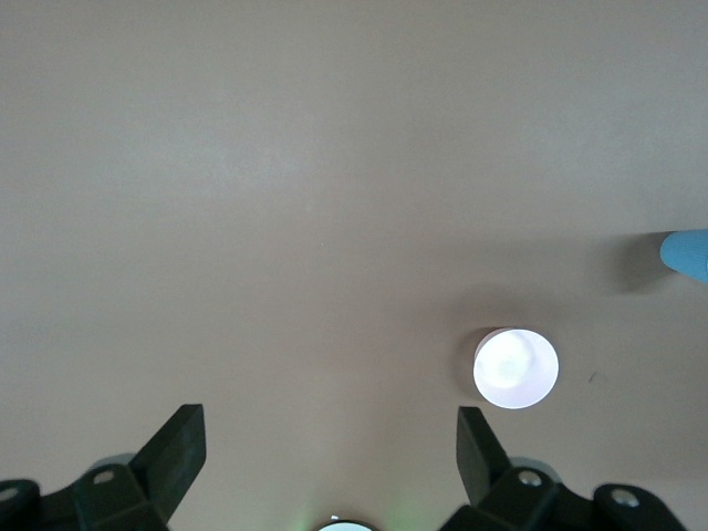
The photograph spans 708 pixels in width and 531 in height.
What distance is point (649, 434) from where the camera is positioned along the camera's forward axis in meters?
0.666

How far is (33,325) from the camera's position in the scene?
66.9 cm

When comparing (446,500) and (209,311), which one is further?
(446,500)

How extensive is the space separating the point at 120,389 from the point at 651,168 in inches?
34.05

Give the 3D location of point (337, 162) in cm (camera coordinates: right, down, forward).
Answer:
(-2.8, -15.3, 60.8)

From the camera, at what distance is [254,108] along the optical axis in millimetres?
599

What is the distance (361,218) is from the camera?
24.47 inches

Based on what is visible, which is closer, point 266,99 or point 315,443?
point 266,99

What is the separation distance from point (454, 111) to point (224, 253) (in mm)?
388

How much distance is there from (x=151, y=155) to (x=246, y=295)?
0.803 ft

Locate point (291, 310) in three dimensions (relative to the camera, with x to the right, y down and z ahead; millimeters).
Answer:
(-100, 61, 650)

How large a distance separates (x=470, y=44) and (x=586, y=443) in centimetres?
62.2

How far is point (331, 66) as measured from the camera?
1.922ft

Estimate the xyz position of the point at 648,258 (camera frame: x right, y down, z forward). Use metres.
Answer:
(0.423, -0.017, 0.617)

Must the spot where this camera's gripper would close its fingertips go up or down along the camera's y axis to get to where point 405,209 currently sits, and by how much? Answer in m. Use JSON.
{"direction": "up", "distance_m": 0.149}

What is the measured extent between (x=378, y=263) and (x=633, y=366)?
0.419 m

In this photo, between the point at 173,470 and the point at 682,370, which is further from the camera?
the point at 682,370

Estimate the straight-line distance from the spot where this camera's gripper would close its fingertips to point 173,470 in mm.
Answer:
59

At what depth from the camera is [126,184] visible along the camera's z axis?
2.048 feet

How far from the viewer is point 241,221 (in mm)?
629

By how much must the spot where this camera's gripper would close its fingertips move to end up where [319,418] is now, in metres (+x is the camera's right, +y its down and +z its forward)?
(-0.051, 0.174, 0.516)

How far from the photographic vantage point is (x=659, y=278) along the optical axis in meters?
0.622

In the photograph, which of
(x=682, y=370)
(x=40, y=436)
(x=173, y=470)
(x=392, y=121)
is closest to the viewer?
(x=173, y=470)

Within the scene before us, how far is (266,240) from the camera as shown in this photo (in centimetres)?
63.2

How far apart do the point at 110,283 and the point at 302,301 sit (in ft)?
0.976

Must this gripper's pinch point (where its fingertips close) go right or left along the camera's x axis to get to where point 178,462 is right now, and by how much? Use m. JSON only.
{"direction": "left", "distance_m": 0.044}

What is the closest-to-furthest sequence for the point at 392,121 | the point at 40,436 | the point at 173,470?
the point at 173,470 → the point at 392,121 → the point at 40,436
